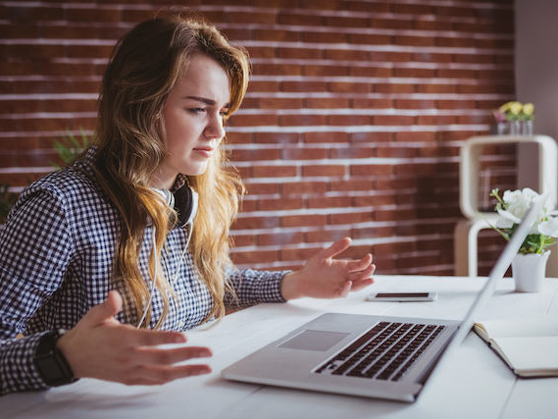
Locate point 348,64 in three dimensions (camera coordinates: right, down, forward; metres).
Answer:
(0.40, -0.83, 3.19)

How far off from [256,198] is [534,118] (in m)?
1.78

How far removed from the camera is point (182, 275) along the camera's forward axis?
55.7 inches

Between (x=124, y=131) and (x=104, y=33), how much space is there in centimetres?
174

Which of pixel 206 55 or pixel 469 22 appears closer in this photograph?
pixel 206 55

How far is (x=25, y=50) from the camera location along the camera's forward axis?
2.75 metres

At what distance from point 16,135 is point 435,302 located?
2.27 m

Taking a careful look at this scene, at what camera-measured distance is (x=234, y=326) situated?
1.21m

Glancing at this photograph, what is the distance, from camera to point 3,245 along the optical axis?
1.06m

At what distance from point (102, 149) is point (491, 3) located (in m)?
2.93

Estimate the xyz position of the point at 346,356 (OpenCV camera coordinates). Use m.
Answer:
(0.11, 0.24, 0.90)

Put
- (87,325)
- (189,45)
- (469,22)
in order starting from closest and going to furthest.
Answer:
(87,325)
(189,45)
(469,22)

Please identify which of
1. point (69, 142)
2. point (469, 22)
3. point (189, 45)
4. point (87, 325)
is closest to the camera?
point (87, 325)

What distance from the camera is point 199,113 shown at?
4.57ft

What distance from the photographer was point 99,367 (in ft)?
2.57

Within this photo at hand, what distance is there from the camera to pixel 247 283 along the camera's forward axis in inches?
61.5

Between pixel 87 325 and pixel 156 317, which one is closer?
pixel 87 325

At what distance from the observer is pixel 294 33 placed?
3087 millimetres

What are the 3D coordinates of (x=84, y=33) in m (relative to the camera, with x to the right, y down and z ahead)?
(-0.98, -0.88, 2.81)

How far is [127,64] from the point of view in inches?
52.9

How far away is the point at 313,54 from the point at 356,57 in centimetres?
26

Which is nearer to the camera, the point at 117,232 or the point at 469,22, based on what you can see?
the point at 117,232

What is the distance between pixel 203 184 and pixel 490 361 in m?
0.95
